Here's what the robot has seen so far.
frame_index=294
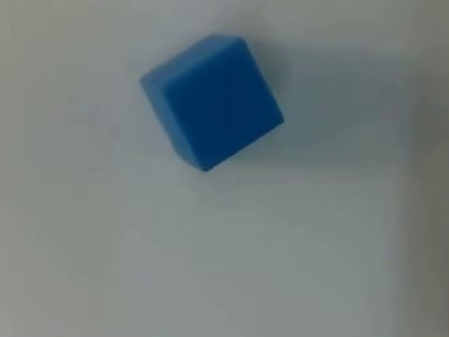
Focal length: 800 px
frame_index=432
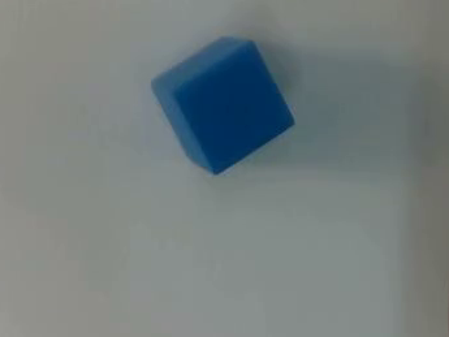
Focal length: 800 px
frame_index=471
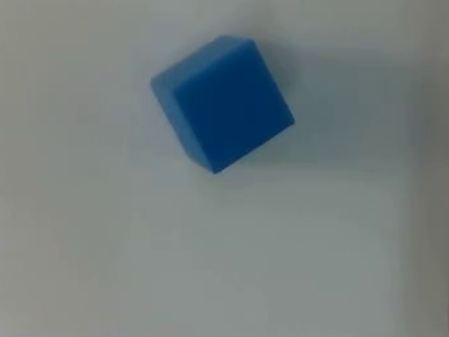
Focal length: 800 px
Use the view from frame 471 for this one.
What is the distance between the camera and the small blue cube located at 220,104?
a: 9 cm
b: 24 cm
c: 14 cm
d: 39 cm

b: 24 cm

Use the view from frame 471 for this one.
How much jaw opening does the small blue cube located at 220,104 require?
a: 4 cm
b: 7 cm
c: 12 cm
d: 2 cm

a: 4 cm

